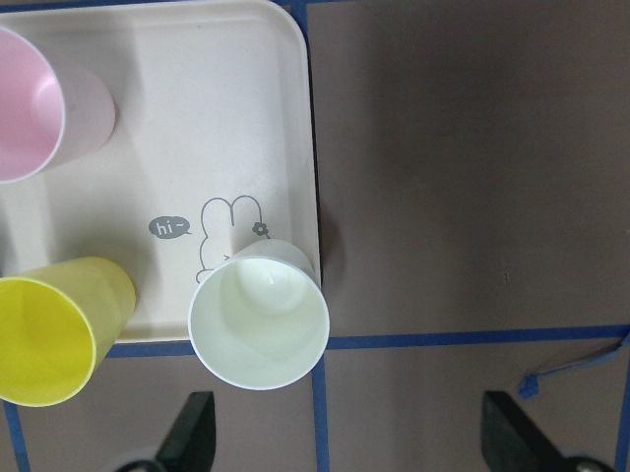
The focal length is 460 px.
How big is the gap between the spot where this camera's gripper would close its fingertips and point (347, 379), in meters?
0.19

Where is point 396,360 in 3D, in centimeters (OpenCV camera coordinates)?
(5.9, 9.2, 34.3)

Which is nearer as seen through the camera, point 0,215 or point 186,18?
point 186,18

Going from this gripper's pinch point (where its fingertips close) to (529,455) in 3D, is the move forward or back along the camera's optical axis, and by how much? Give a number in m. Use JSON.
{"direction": "back", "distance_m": 0.045}

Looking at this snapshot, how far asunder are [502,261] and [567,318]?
68 mm

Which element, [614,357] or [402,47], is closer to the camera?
[402,47]

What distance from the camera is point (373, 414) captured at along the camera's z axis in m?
0.35

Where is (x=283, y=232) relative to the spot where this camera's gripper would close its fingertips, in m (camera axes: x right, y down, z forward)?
(-0.037, -0.061, 0.160)

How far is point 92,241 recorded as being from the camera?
0.32m

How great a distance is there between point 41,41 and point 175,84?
8.7 centimetres

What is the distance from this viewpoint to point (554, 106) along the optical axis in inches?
11.82

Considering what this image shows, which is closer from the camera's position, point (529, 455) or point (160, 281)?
point (529, 455)

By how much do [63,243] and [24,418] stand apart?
0.15m

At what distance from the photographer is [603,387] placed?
0.35 meters

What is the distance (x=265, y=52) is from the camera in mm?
291

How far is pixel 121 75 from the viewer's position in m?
0.29

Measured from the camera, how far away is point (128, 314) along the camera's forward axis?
0.31m

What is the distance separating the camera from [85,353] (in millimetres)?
285

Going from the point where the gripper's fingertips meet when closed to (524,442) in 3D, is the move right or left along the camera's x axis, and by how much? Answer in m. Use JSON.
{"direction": "right", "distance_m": 0.041}

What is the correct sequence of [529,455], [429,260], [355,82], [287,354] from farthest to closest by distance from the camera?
1. [429,260]
2. [355,82]
3. [287,354]
4. [529,455]

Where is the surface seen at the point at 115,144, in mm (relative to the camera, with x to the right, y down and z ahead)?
(-134, -63, 304)

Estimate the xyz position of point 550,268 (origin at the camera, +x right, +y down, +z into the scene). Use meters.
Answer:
(0.167, 0.022, 0.326)

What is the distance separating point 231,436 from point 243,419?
0.059ft

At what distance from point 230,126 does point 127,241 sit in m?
0.11

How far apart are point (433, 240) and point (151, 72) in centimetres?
21.9

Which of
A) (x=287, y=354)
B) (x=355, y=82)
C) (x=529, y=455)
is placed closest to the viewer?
(x=529, y=455)

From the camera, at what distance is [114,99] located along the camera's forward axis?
29.7 cm
